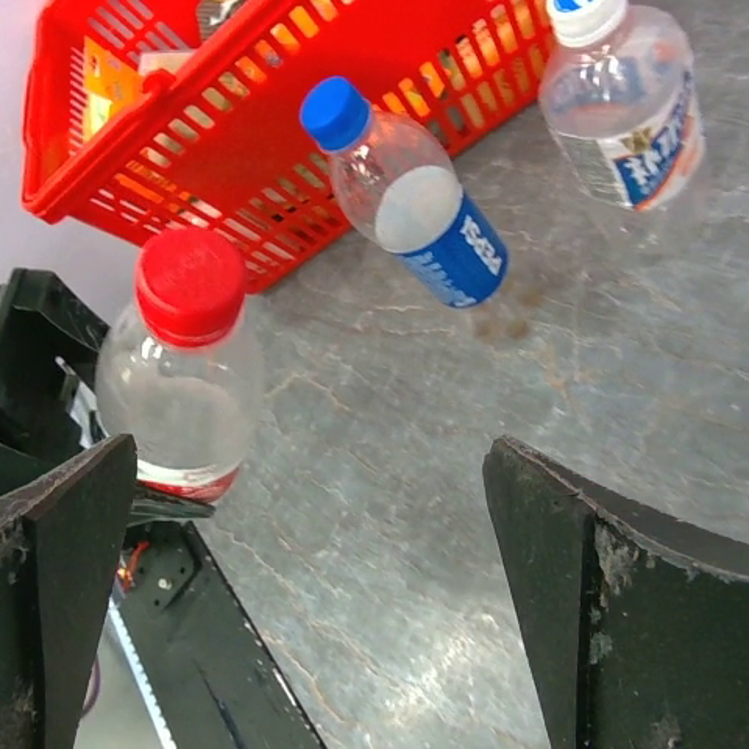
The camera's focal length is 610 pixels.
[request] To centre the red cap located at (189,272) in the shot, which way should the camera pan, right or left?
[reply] left
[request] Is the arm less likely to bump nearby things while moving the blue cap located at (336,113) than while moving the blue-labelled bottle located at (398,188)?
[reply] yes
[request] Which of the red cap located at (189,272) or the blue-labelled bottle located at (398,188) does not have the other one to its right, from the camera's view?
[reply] the blue-labelled bottle
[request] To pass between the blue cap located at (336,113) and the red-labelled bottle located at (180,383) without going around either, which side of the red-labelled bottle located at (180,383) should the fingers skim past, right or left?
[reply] right
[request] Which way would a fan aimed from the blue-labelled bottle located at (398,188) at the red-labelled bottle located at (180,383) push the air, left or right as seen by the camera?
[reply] left
